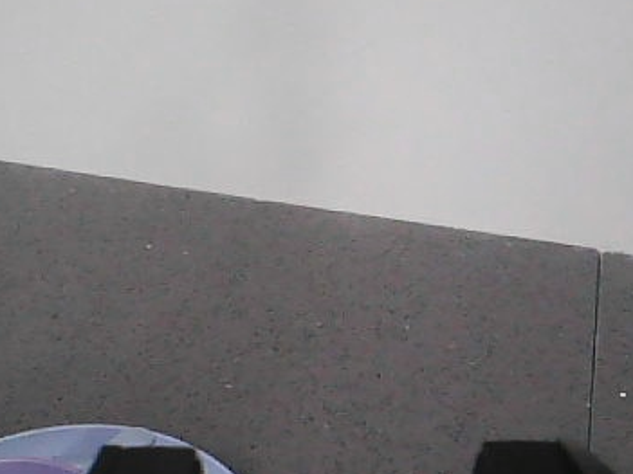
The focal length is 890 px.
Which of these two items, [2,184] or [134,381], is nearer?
[134,381]

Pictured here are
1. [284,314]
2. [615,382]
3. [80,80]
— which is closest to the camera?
[615,382]

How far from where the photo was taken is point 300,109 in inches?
27.33

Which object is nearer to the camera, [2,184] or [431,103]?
[431,103]

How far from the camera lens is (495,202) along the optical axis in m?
0.69

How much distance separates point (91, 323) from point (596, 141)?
1.239 feet

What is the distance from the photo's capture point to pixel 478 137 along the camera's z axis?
0.66 metres

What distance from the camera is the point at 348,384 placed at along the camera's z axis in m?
0.56

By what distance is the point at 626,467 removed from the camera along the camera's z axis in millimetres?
505

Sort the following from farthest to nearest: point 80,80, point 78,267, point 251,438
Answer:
1. point 80,80
2. point 78,267
3. point 251,438

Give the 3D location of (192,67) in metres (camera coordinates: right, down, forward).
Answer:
(-0.096, -0.131, 0.701)

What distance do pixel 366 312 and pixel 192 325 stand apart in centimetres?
12.1

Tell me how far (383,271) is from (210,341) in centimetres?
14.4

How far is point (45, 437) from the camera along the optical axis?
1.619ft

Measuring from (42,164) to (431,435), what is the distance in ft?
1.48

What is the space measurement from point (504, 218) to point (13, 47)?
416 mm

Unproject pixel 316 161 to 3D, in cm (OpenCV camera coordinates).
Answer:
(0.0, -6.0, 71.6)

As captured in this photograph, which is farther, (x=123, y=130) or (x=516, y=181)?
(x=123, y=130)

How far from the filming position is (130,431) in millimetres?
499

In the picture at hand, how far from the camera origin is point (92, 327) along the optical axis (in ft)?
2.02

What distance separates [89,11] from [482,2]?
11.82 inches

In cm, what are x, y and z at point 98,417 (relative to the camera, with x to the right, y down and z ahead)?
(-13.3, 11.0, 54.5)

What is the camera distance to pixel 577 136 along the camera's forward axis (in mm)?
641
